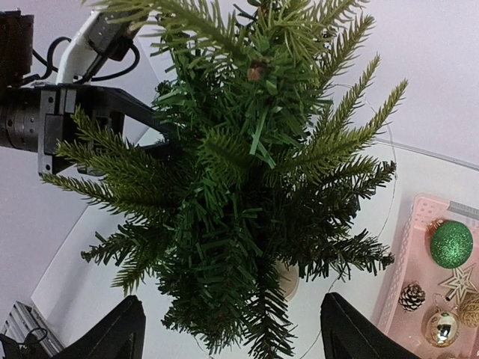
How much lateral travel brings the tool tip in line with the green glitter ball, in centimeters?
Should be 33.1 centimetres right.
how much sideways and how much vertical for the gripper to target the pine cone
I need it in centimeters.
Just 26.3 centimetres right and 19.1 centimetres down.
Would moving the gripper 6 centimetres in its pointing direction leave it still before the pine cone? Yes or no?
Yes
how far do the fingers have to go forward to get to the green glitter ball
I need it in centimeters.
I'd say 14.9 centimetres.
